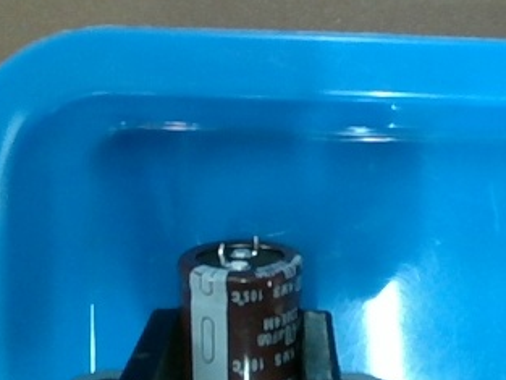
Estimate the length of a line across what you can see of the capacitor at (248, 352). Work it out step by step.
Actual size ~ 2.7 cm
Opposite edges: (186, 352), (299, 352)
Size in pixels = 299 - 186 = 113 px
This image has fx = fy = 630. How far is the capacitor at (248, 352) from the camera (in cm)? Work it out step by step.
Depth = focal length * actual size / size in pixels = 630 * 2.7 / 113 = 15.1 cm
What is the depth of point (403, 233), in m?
0.167
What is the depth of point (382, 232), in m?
0.167
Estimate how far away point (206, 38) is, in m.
0.131
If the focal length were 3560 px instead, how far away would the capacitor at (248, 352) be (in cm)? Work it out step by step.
Depth = focal length * actual size / size in pixels = 3560 * 2.7 / 113 = 85.1 cm
